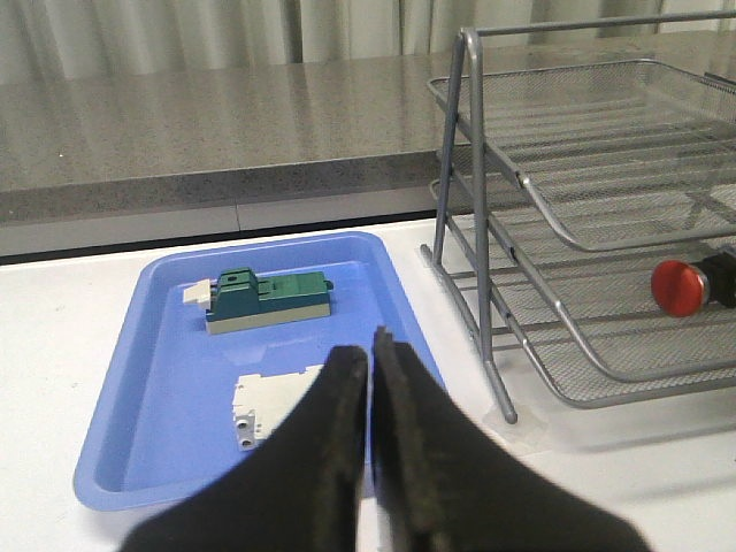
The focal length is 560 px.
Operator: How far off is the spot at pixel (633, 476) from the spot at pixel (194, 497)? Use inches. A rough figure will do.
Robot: Straight line: 16 in.
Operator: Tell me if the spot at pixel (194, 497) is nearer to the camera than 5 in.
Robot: yes
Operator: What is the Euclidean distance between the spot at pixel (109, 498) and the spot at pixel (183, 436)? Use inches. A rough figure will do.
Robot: Estimated: 3 in.
